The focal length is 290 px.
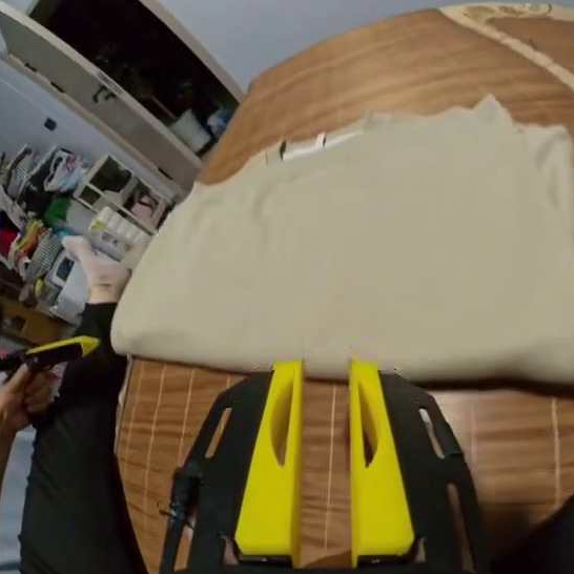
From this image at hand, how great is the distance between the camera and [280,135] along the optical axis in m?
0.77

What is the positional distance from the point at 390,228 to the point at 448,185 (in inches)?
3.82

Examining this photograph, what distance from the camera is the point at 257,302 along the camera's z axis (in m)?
0.41

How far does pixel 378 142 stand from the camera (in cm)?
48.9

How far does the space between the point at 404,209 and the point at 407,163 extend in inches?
4.20

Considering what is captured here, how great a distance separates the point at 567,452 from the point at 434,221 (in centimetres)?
27.9

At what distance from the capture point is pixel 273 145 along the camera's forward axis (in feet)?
2.31

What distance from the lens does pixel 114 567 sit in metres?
0.29

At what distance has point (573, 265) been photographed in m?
0.19

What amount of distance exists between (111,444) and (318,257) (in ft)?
1.75

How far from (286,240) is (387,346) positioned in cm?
23.4

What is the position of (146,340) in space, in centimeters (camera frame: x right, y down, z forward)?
(-26.3, 8.4, 51.9)

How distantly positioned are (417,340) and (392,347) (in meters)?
0.03

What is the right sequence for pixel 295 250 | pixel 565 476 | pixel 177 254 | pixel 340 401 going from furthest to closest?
pixel 177 254 → pixel 295 250 → pixel 340 401 → pixel 565 476

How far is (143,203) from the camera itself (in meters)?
3.08

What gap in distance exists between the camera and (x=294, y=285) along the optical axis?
0.39 meters

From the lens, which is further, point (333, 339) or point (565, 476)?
point (333, 339)

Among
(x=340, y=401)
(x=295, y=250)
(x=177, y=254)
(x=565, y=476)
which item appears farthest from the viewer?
(x=177, y=254)

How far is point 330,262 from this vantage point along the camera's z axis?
0.37m

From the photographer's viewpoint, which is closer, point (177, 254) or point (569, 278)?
point (569, 278)

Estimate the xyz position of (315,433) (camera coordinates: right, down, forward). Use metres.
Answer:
(0.030, 0.160, 0.296)

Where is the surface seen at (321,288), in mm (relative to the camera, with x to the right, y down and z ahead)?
(41, 1, 357)

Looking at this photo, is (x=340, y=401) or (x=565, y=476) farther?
(x=340, y=401)
